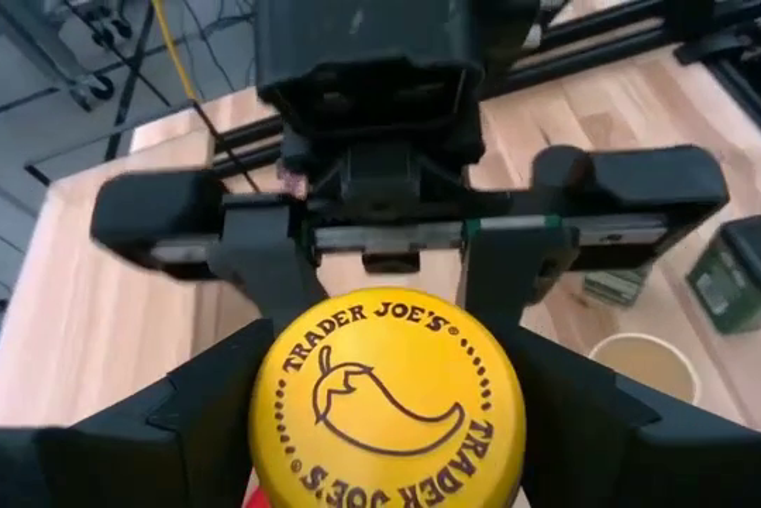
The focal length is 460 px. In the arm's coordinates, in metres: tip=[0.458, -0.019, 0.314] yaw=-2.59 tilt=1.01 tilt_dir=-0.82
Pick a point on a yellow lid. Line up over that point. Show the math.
Yellow lid: pixel (388, 414)
Spot straight below the gripper: (382, 338)
Error right in the picture ≈ 0.005 m
Error up in the picture ≈ -0.025 m
Picture right, in the arm's axes = (cos(yaw), sin(yaw)) = (cos(-2.59), sin(-2.59)) = (-0.852, -0.524)
Picture up, in the arm's axes = (-sin(yaw), cos(yaw)) = (0.524, -0.852)
Move = error right * picture right + error up * picture up = 0.005 * (-0.852, -0.524) + (-0.025) * (0.524, -0.852) = (-0.017, 0.019) m
Target = tip + move = (0.458, -0.019) + (-0.017, 0.019) = (0.441, 0.000) m
Length of the move = sqrt((-0.017)^2 + 0.019^2) = 0.025 m
Lined up to begin with (within 0.02 m)? 0.025 >= 0.02, so no
